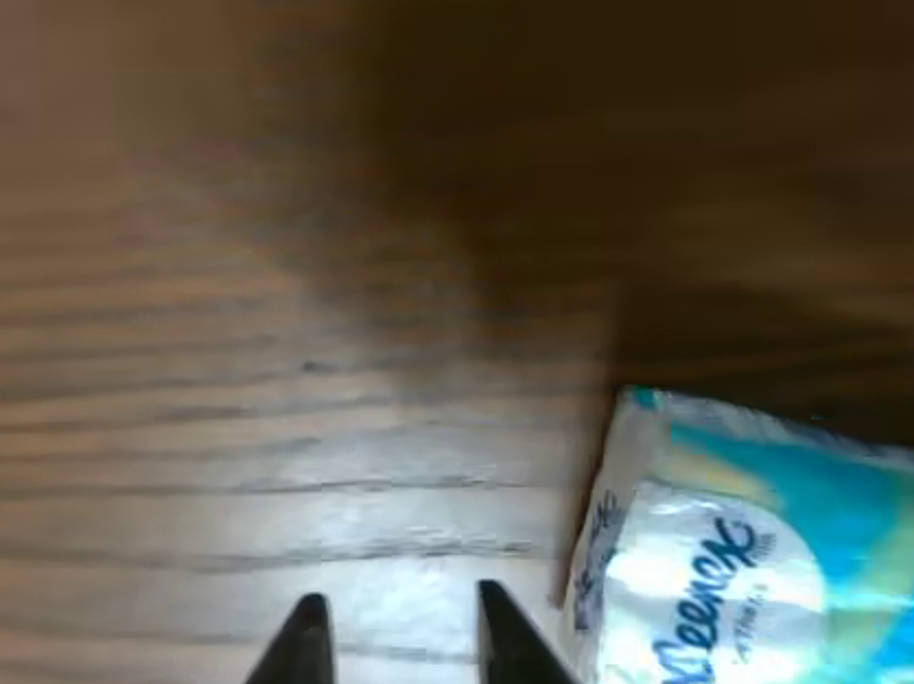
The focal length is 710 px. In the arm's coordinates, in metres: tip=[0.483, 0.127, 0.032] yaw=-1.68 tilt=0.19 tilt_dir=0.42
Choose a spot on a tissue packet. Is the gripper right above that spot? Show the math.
Tissue packet: pixel (807, 591)
Going straight down, the gripper lands at: (407, 518)
Gap right in the image ≈ 0.056 m
Gap up in the image ≈ 0.009 m (as if seen from straight overhead; perspective puts the point's pixel below the landing spot)
Image right, in the arm's axes = (cos(yaw), sin(yaw)) = (cos(-1.68), sin(-1.68)) = (-0.109, -0.994)
Image up, in the arm's axes = (-sin(yaw), cos(yaw)) = (0.994, -0.109)
Move = gap right × image right + gap up × image up = 0.056 × (-0.109, -0.994) + 0.009 × (0.994, -0.109) = (0.003, -0.057) m
Target = tip + move = (0.483, 0.127) + (0.003, -0.057) = (0.486, 0.070) m
Distance to move = √(0.003² + (-0.057)²) = 0.057 m
Lined up (within 0.02 m)? 0.057 ≥ 0.02, so no
